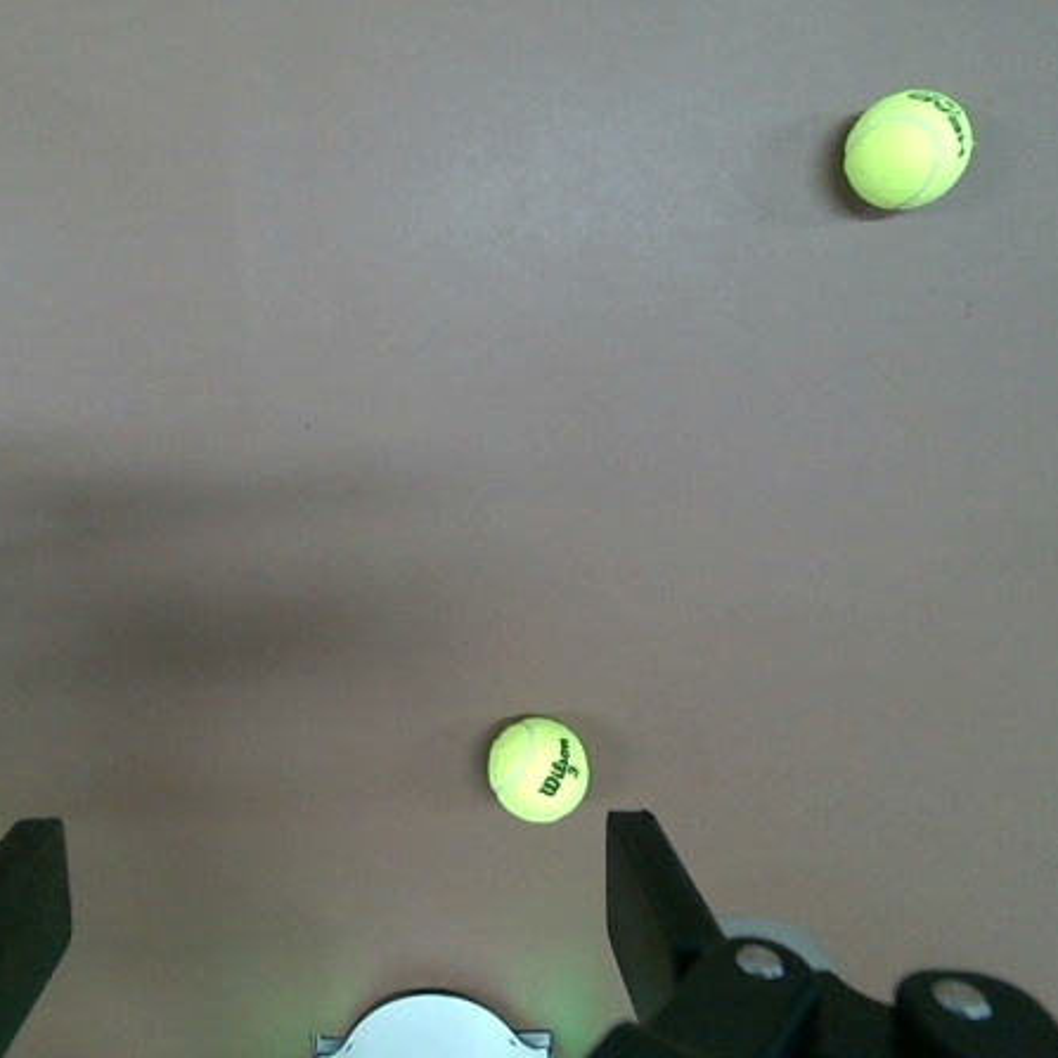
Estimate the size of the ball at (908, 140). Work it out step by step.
Physical size ≈ 6.6 cm
Opposite edges: (908, 91), (908, 209)
Size in the image = 209 - 91 = 118 px
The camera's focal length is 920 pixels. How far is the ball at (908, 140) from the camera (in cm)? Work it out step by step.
Distance = focal length * physical size / size in the image = 920 * 6.6 / 118 = 51.5 cm
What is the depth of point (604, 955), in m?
0.696
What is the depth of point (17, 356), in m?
0.619
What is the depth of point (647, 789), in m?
0.667
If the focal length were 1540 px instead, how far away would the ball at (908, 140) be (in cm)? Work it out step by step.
Distance = focal length * physical size / size in the image = 1540 * 6.6 / 118 = 86.1 cm
